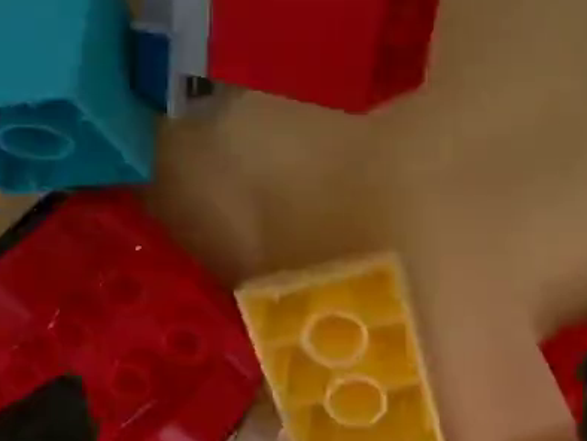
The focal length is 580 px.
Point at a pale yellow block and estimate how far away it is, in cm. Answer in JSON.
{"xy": [331, 327], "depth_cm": 11.7}
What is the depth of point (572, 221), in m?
0.130
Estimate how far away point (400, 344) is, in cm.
11.8
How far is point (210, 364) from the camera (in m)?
0.117
